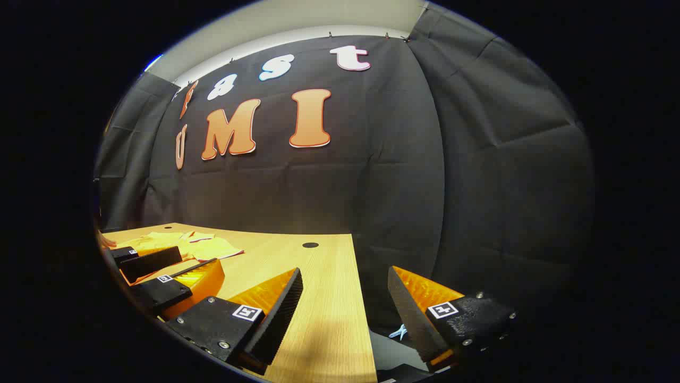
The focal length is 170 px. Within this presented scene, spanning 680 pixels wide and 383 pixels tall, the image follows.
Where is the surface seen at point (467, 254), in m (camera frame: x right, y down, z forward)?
(0.444, 0.226, 0.444)

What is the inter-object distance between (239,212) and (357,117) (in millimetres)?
683

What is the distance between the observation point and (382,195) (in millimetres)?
650

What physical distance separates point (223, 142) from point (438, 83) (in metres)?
0.993

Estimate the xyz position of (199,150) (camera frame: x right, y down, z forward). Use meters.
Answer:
(-0.723, -0.271, 0.627)

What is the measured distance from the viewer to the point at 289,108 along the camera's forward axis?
1.989ft

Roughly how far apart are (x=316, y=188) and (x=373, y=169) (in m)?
0.233

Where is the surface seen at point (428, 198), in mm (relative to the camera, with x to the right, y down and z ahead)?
(332, 6, 586)

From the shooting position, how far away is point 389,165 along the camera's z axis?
24.77 inches

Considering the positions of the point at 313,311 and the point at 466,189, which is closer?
the point at 313,311

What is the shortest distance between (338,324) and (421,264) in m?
0.591

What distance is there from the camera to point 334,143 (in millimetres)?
630

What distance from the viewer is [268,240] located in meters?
0.578

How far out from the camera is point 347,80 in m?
0.588

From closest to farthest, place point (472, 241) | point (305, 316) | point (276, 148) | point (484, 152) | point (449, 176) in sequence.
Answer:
1. point (305, 316)
2. point (484, 152)
3. point (472, 241)
4. point (449, 176)
5. point (276, 148)

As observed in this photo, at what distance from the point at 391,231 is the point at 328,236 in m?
0.254

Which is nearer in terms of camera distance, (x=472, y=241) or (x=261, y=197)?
(x=472, y=241)

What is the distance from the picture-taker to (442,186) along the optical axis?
564mm

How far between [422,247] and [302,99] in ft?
2.799

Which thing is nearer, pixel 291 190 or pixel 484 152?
pixel 484 152

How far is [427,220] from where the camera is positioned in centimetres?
59.3

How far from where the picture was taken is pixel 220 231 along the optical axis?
626 millimetres

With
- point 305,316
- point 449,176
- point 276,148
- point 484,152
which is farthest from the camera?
point 276,148
